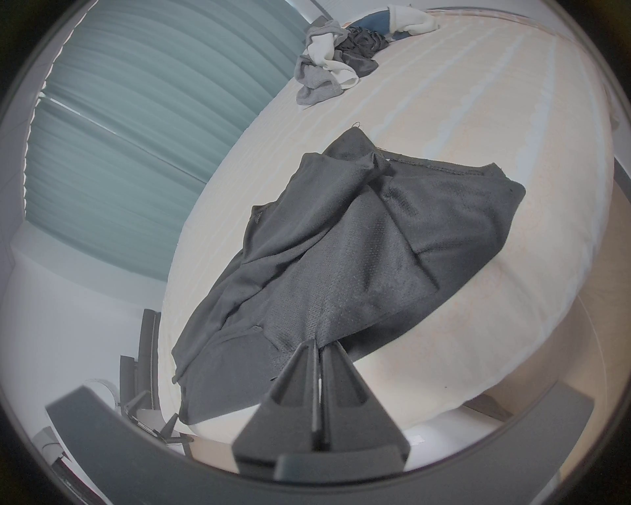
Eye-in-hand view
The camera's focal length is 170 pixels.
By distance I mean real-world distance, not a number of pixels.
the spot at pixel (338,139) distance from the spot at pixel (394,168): 8.4 cm
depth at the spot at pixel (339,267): 11.1 cm
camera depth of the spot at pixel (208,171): 133.4 cm
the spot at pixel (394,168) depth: 13.6 cm
